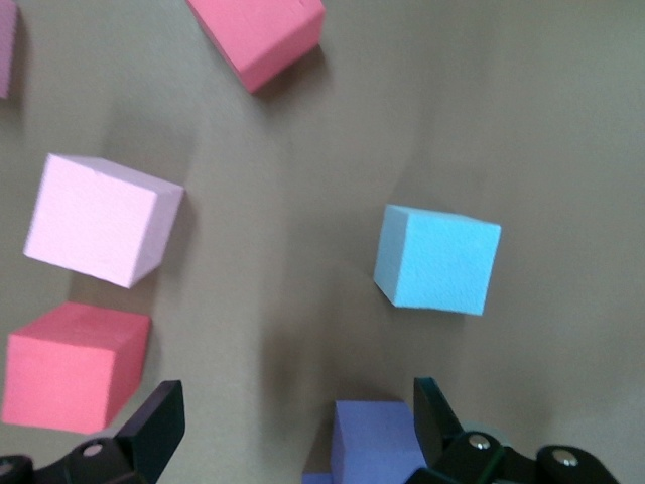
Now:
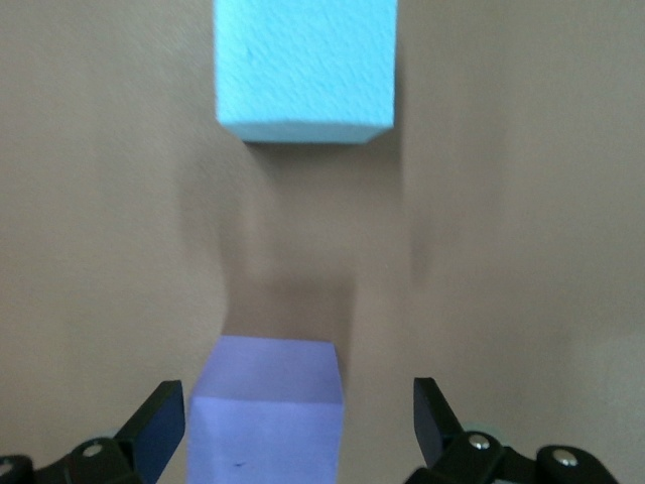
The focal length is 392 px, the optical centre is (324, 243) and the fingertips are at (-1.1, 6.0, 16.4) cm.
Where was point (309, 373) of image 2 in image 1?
[401, 428]
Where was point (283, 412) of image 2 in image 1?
[399, 458]
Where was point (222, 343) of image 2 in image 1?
[339, 406]
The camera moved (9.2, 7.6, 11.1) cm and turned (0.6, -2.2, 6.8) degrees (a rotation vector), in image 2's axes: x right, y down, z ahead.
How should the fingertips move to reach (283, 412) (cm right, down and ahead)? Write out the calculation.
In image 1: (399, 458)
Lens distortion: small
Corrected for the turn = (399, 458) rotated by (-0.6, 2.2, -6.8) degrees = (441, 454)
Shift in x = 441 − 283 = 158 px
Pixels from centre = 441 − 324 = 117 px
Depth = (focal length × move right − pixels from centre × move ahead) ÷ shift = (392 × 9.2 − 117 × 11.1) ÷ 158 = (3606.4 − 1298.7) ÷ 158 = 2307.7 ÷ 158 = 14.6 cm
Right of the camera = (x − centre x) × depth ÷ focal length = (283 − 324) × 14.6 ÷ 392 = -1.5 cm
Down from the camera = (y − centre y) × depth ÷ focal length = (412 − 243) × 14.6 ÷ 392 = 6.3 cm
From the fingertips = (right, down, depth) − fingertips = (-1.5, 6.3, 14.6) − (-1.1, 6.0, 16.4) = (-0.4, 0.3, -1.8) cm
Between the fingers? yes
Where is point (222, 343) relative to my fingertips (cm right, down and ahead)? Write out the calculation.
In image 1: (339, 406)
Lens distortion: small
Corrected for the turn = (339, 406) rotated by (-0.6, 2.2, -6.8) degrees = (374, 408)
Shift in x = 374 − 222 = 152 px
Pixels from centre = 374 − 324 = 50 px
Depth = (focal length × move right − pixels from centre × move ahead) ÷ shift = (392 × 9.2 − 50 × 11.1) ÷ 152 = (3606.4 − 555) ÷ 152 = 3051.4 ÷ 152 = 20.1 cm
Right of the camera = (x − centre x) × depth ÷ focal length = (222 − 324) × 20.1 ÷ 392 = -5.2 cm
Down from the camera = (y − centre y) × depth ÷ focal length = (343 − 243) × 20.1 ÷ 392 = 5.1 cm
From the fingertips = (right, down, depth) − fingertips = (-5.2, 5.1, 20.1) − (-1.1, 6.0, 16.4) = (-4.1, -0.9, 3.7) cm
Between the fingers? no
